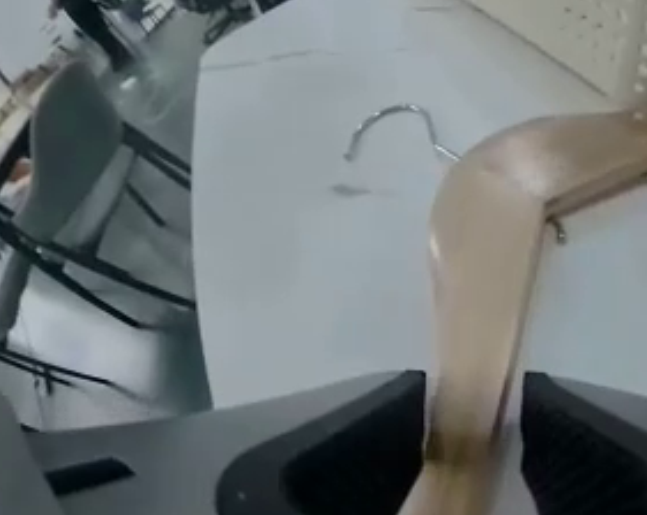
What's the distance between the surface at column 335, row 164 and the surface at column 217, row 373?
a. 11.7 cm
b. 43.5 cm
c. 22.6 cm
a
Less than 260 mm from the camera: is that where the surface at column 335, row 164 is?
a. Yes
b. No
a
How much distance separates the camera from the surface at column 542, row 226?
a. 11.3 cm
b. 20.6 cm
a
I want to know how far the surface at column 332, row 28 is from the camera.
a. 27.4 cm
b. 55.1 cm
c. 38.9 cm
a
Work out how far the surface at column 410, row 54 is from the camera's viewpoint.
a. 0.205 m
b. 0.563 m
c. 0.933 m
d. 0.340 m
a
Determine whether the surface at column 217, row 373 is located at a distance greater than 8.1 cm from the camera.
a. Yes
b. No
a
